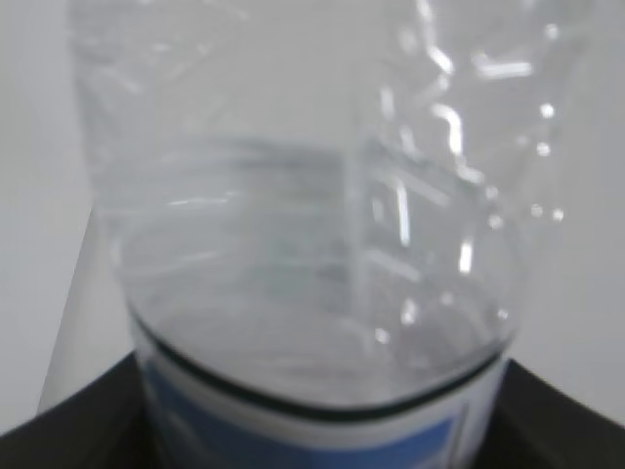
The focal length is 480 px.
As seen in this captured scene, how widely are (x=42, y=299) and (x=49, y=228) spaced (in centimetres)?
6.1

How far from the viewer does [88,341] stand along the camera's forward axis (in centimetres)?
39.8

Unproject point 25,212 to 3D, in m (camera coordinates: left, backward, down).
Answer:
(0.235, -0.393, -0.003)

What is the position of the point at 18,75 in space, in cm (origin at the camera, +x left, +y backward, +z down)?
(23.8, -38.7, -11.3)

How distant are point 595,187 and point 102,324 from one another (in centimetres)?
39.4

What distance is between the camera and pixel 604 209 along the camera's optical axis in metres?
0.33

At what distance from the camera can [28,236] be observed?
1.299ft

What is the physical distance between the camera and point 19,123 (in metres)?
0.39

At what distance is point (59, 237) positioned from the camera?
432mm

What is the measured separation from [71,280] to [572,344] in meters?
0.39

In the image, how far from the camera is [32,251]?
15.71 inches

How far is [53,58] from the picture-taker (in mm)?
429

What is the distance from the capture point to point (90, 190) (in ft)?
1.56

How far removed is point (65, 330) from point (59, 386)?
4.4 centimetres

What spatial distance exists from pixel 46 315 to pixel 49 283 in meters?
0.03

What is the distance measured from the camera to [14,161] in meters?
0.38

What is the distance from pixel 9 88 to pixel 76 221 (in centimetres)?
13.2

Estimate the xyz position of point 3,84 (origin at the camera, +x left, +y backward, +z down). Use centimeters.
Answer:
(24.0, -37.2, -10.2)
